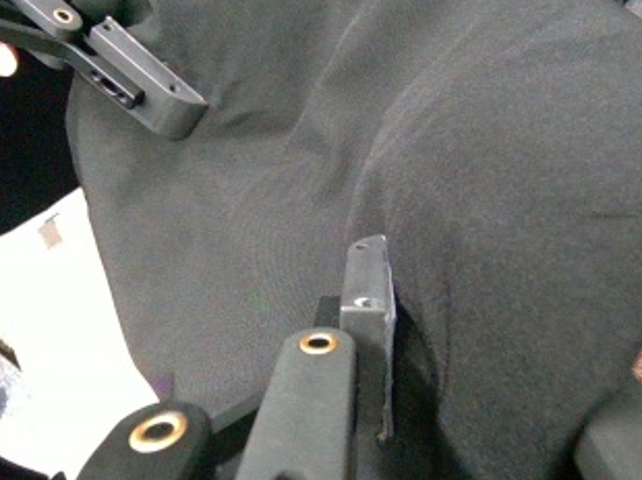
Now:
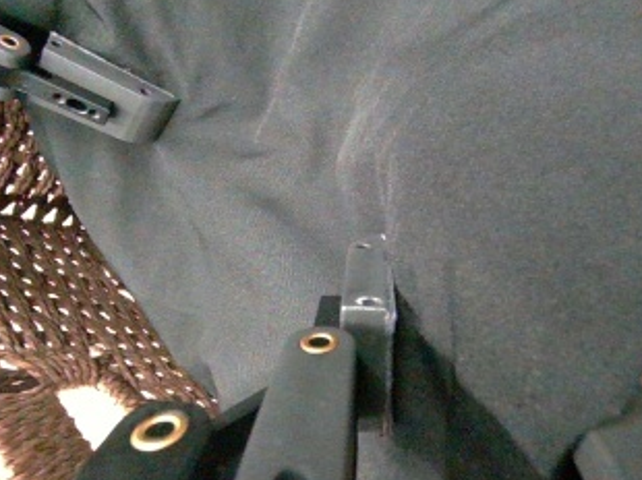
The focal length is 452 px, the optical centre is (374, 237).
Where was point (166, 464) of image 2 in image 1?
on the gripper
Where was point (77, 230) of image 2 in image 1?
hidden
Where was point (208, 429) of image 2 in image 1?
on the gripper
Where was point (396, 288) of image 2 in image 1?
moved
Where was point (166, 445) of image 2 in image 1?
on the gripper
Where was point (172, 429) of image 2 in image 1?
on the gripper
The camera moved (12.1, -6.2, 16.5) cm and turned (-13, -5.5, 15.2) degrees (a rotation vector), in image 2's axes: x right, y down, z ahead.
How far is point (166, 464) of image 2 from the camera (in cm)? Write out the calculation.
In image 1: it moves with the camera, so can't triangulate
Estimated depth ≈ 5.1 cm
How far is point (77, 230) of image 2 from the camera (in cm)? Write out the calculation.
In image 1: hidden, so can't triangulate
Estimated depth ≈ 29.7 cm
